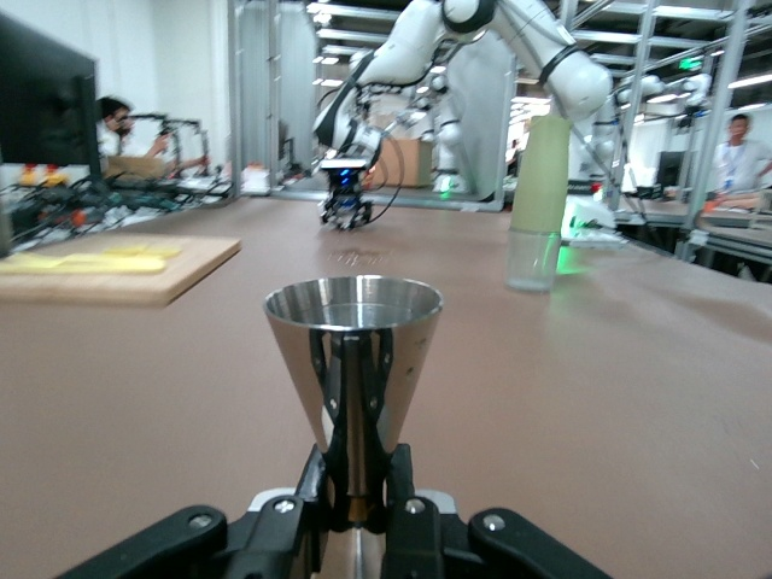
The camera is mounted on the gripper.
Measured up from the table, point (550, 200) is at 127 millimeters.
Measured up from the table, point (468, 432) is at 0 millimeters.
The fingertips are 54 millimeters off the table.
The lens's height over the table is 158 millimeters.
